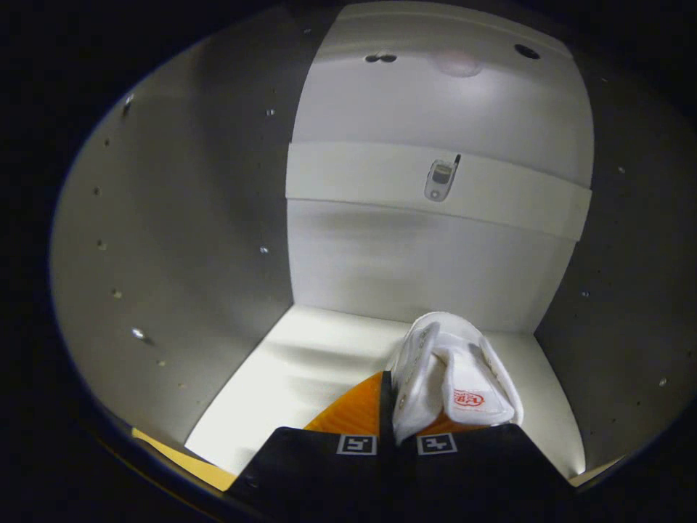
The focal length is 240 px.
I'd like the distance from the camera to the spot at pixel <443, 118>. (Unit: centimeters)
16.0cm.
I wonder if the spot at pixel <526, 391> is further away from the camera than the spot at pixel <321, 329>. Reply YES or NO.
NO.
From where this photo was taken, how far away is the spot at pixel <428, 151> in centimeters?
17.5cm.
